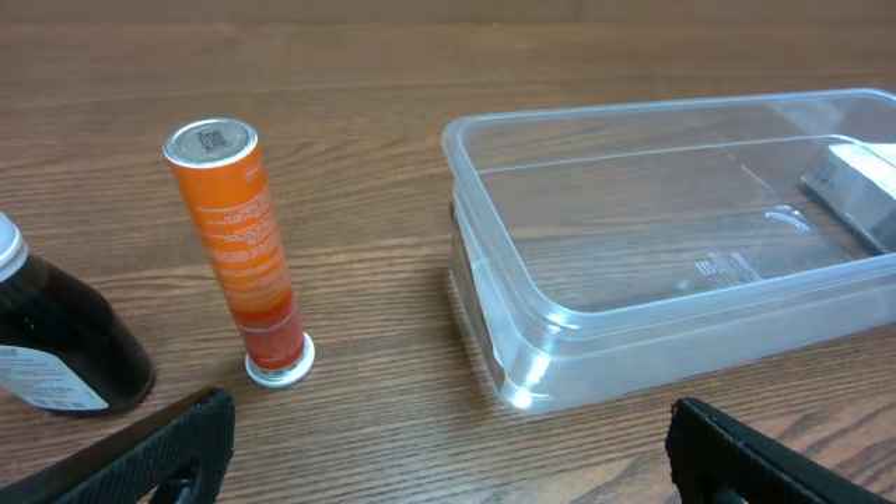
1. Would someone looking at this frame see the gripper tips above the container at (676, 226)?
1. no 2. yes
1
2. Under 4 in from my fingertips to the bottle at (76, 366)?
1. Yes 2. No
2
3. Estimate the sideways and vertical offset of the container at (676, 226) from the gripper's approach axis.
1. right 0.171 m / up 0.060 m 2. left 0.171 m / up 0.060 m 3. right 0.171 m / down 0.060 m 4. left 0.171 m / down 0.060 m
3
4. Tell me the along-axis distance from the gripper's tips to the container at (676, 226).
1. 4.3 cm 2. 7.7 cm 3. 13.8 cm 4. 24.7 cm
4
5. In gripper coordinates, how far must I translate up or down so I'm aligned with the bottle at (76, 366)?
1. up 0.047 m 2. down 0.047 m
2
